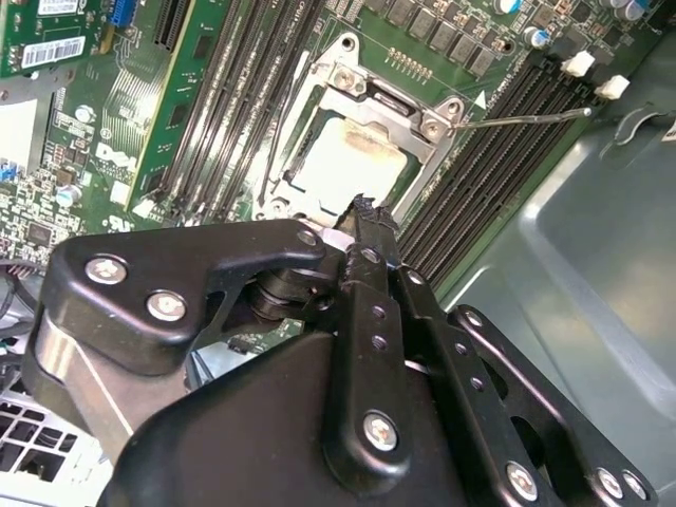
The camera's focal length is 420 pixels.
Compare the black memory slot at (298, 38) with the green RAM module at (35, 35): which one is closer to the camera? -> the green RAM module
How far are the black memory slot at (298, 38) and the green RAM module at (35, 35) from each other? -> 9.4 cm
